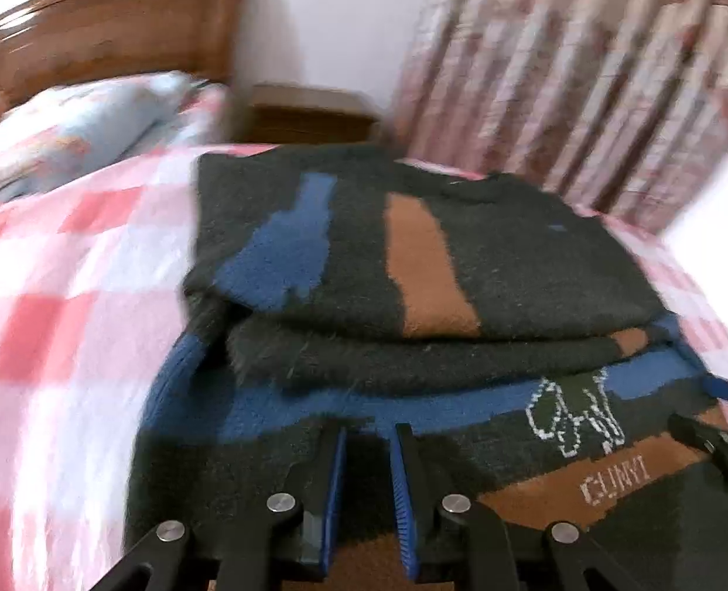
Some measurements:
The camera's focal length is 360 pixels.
At what distance from the camera does the surface at (516, 237) appear (cm)? Answer: about 25.3cm
At what distance from the camera does the surface at (521, 219) appear (cm)? Answer: about 28.7cm
At what distance from the camera does the surface at (109, 209) appear (cm)? Answer: about 20.8cm
At what distance from the camera does the surface at (628, 137) appear (cm)? Answer: about 47.5cm
At what distance from the camera does the surface at (457, 99) appear (cm)? Answer: about 108.9cm
